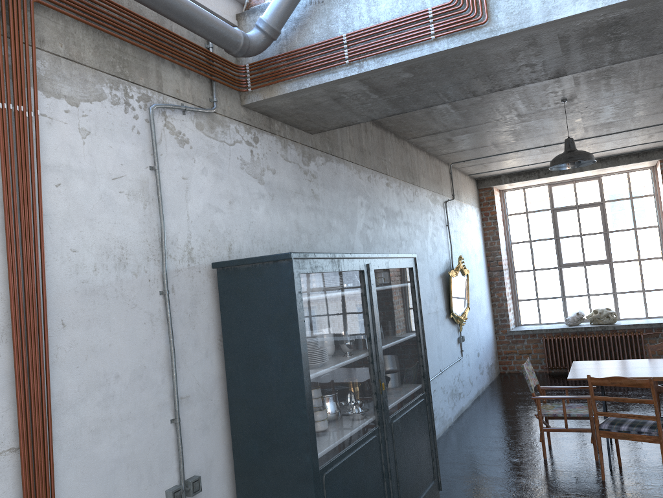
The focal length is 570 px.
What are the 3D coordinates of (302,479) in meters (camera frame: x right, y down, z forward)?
(-0.16, 1.31, 3.26)

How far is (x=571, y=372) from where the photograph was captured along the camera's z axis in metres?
6.14

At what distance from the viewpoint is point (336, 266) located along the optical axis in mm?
3855

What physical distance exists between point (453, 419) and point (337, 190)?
14.0 ft

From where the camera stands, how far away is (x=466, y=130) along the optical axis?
293 inches

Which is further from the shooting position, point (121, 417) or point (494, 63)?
point (494, 63)

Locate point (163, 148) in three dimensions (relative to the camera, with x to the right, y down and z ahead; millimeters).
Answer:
(-973, -580, 3326)

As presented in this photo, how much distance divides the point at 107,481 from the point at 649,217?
36.3 feet

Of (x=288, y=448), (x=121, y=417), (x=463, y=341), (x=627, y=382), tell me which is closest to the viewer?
(x=121, y=417)

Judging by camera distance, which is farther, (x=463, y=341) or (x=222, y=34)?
(x=463, y=341)

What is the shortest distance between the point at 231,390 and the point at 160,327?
0.64m

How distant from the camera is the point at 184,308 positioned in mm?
3331

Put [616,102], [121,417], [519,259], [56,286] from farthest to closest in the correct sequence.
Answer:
[519,259] → [616,102] → [121,417] → [56,286]

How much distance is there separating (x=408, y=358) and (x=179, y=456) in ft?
7.88

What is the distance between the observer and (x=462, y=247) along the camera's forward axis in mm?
9795

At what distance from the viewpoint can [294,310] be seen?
3.30 metres

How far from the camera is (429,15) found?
11.4ft

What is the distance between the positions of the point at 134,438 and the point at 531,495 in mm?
3878

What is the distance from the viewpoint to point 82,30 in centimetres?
289

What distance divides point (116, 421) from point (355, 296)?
1876 millimetres

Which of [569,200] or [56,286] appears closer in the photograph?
[56,286]

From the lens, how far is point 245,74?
13.4 ft

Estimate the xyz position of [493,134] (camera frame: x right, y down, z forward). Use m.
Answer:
(2.21, -1.56, 7.84)
